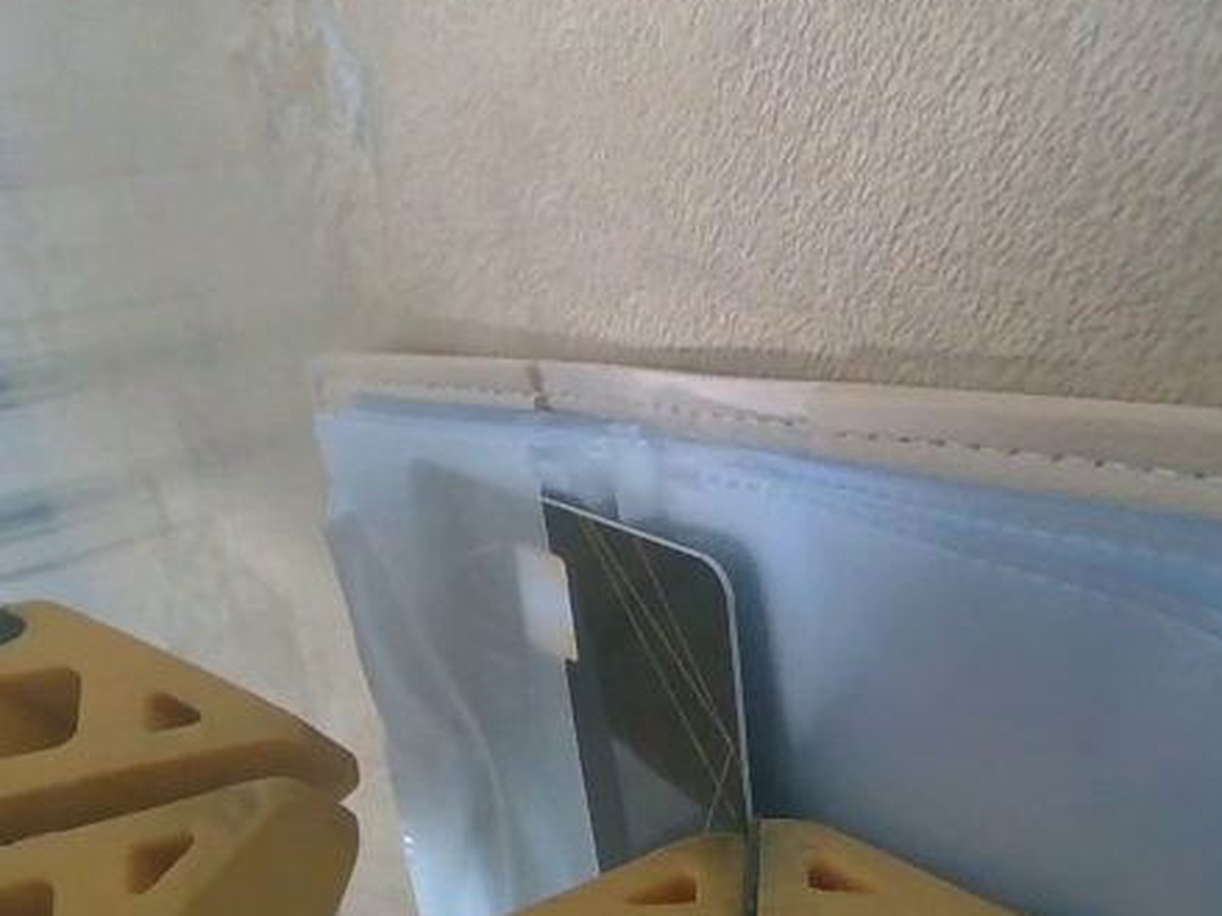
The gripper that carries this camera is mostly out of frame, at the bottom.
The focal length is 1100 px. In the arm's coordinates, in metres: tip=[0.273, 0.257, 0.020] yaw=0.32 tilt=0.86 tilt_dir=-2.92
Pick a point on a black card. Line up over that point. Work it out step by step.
Black card: pixel (661, 661)
Going straight down, the gripper lands at: (840, 831)
Offset right in the picture ≈ -0.016 m
Offset up in the picture ≈ 0.014 m
Picture right, in the arm's axes = (cos(yaw), sin(yaw)) = (cos(0.32), sin(0.32)) = (0.949, 0.315)
Picture up, in the arm's axes = (-sin(yaw), cos(yaw)) = (-0.315, 0.949)
Move = offset right * picture right + offset up * picture up = -0.016 * (0.949, 0.315) + 0.014 * (-0.315, 0.949) = (-0.020, 0.008) m
New position = tip + move = (0.273, 0.257) + (-0.020, 0.008) = (0.253, 0.265) m
Length of the move = sqrt((-0.020)^2 + 0.008^2) = 0.022 m
Lined up before the move (within 0.02 m)? 0.022 >= 0.02, so no
